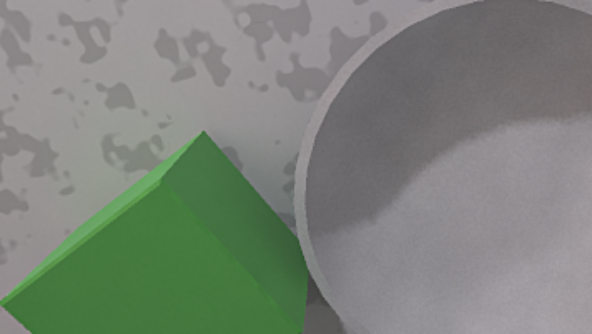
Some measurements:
The bowl at (x=496, y=181) has a depth from the camera of 19.2 cm.
By my estimate, the spot at pixel (x=261, y=143) is 19.8 cm from the camera.
From the lens, the cube at (x=168, y=288) is about 15.7 cm away.
The bowl at (x=496, y=181) lies at a distance from the cube at (x=168, y=288) of about 10.1 cm.
The direct distance between the spot at pixel (x=577, y=200) and the spot at pixel (x=240, y=233) works out to 10.5 cm.
Measured in 3D, the distance from the spot at pixel (x=469, y=105) to the spot at pixel (x=261, y=143) is 6.3 cm.
